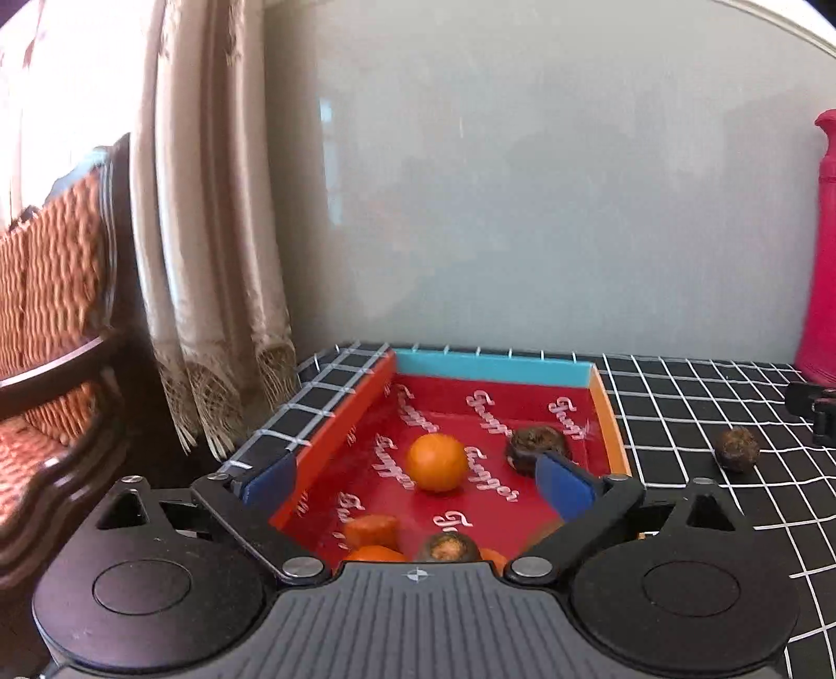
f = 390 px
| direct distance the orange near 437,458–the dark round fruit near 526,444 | 6 cm. |
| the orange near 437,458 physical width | 4 cm. |
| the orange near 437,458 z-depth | 24 cm. |
